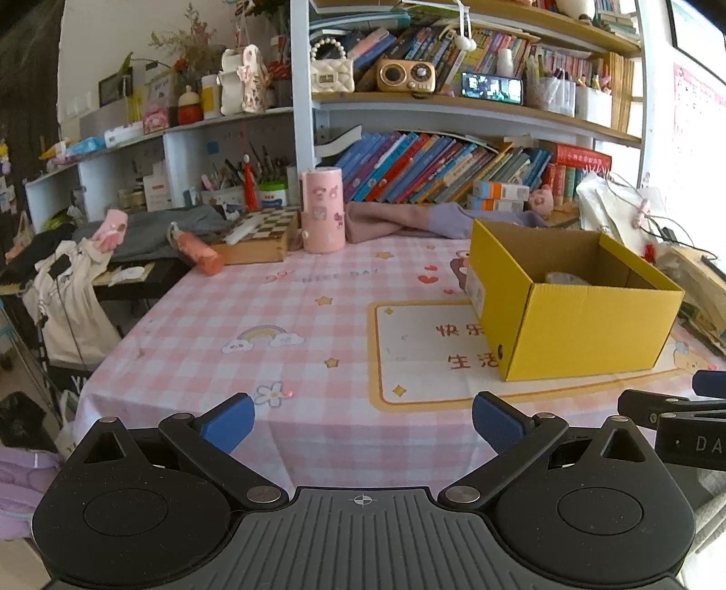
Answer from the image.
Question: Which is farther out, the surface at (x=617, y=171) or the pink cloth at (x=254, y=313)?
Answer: The surface at (x=617, y=171)

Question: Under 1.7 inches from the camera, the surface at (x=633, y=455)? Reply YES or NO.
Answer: NO

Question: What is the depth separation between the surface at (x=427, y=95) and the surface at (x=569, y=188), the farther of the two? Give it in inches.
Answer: 7.7 inches

